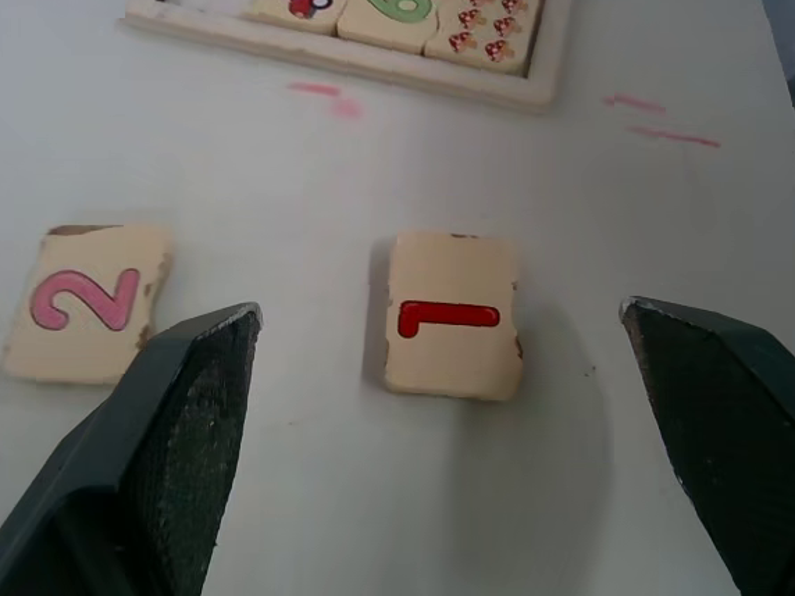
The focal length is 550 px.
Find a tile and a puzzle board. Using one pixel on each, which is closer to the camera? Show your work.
Tile: at (81, 328), depth ≈ 11.1 cm
Puzzle board: at (445, 11), depth ≈ 16.4 cm
Comparison: 11.1 < 16.4
Answer: tile
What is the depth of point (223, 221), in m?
0.13
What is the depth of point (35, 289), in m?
0.11
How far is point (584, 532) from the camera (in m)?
0.10
